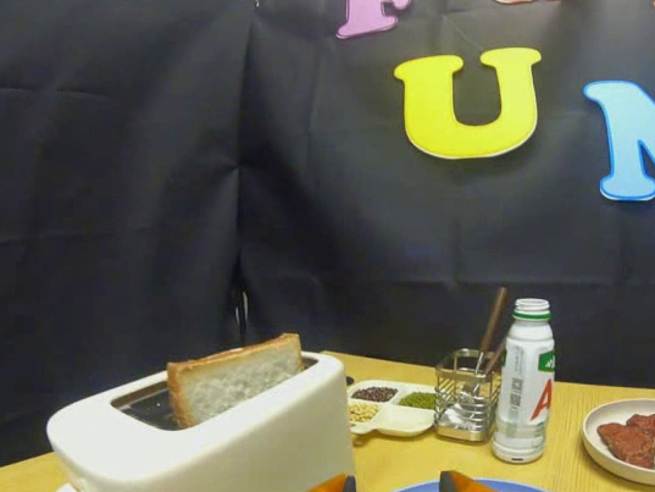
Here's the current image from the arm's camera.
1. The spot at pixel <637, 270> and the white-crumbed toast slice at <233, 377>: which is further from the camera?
the spot at pixel <637, 270>
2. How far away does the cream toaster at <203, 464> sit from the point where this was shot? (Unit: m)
0.161 m
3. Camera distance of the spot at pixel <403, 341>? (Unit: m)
0.795 m
